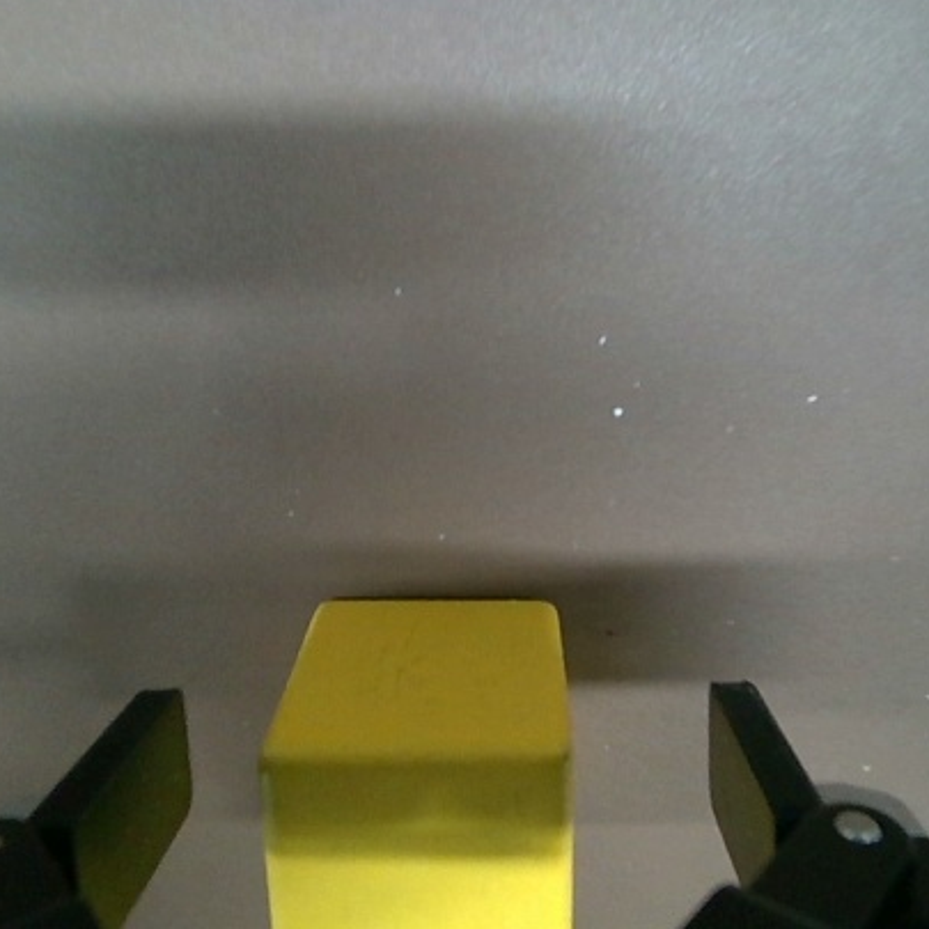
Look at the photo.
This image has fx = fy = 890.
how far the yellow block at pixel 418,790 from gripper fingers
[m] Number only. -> 0.031
